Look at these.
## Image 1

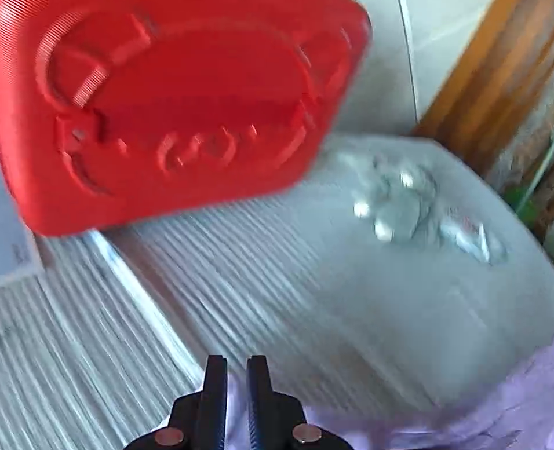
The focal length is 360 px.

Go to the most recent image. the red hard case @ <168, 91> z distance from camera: 0.213m
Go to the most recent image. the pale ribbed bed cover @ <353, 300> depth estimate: 0.345m
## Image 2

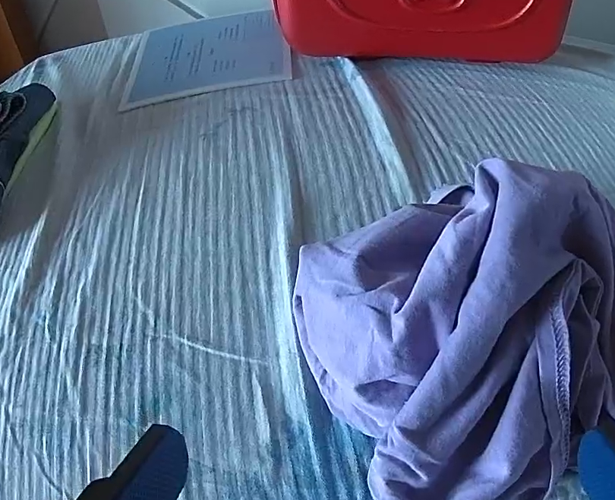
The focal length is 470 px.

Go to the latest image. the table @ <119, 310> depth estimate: 0.306m
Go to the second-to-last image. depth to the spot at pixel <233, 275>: 0.315m
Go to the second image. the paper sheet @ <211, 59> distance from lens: 0.495m
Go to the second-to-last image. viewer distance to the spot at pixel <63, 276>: 0.254m
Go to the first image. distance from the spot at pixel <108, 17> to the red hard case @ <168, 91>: 0.069m
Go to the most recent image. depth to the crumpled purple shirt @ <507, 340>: 0.176m
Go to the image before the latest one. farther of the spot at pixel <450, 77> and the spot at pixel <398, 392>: The spot at pixel <450, 77>
